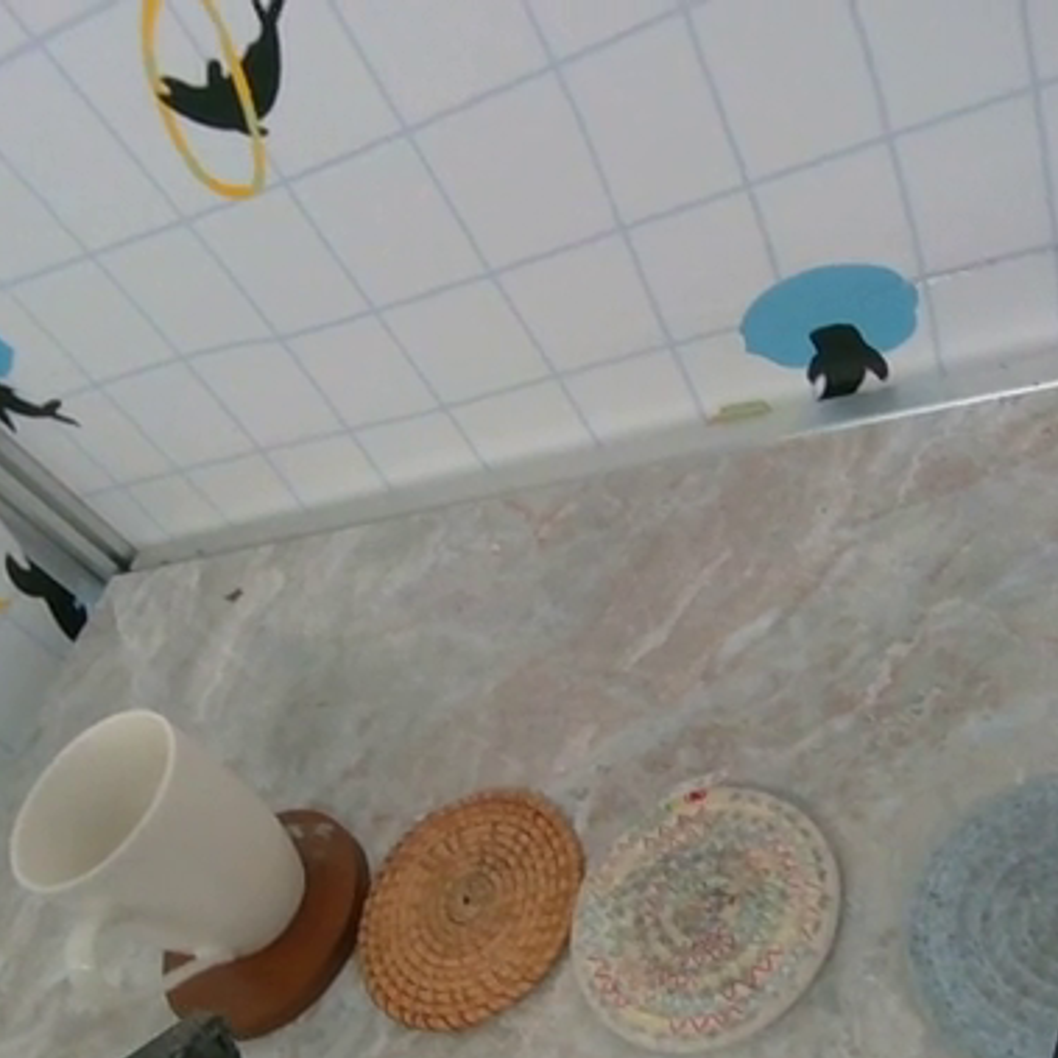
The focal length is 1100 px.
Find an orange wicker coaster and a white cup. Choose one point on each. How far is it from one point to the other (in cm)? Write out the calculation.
Orange wicker coaster: pixel (473, 900), depth ≈ 46.1 cm
White cup: pixel (168, 880), depth ≈ 42.3 cm
Gap across the image ≈ 11.4 cm
Depth gap = 46.1 - 42.3 = 3.8 cm
Distance = √(gap across the image² + depth gap²) = √(11.4² + 3.8²) = 12.0 cm
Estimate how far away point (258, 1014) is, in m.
0.47
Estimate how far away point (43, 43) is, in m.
0.51
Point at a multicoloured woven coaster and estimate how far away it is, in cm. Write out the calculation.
Position in the image: (707, 919)
Opposite edges: (605, 1021), (809, 818)
Size in pixels = √((809 - 605)² + (1021 - 818)²) = 288 px
Physical size ≈ 10.6 cm
Depth = focal length · physical size / size in pixels = 1100 · 10.6 / 288 = 40.5 cm
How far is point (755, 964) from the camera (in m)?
0.39
